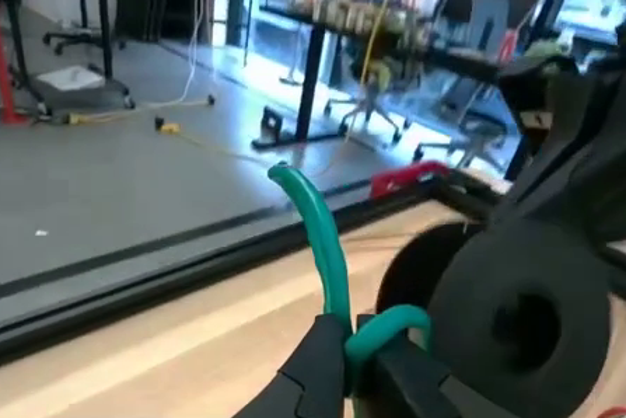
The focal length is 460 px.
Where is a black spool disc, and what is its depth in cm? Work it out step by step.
Pixel: (521, 302)
Edge pixels: (447, 270), (605, 358)
Apparent size = √((605 - 447)² + (358 - 270)²) = 181 px
Actual size ≈ 5.8 cm
Depth = focal length × actual size / apparent size = 460 × 5.8 / 181 = 14.7 cm
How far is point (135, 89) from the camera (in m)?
3.44
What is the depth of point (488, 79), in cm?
171.0
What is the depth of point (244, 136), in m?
3.02
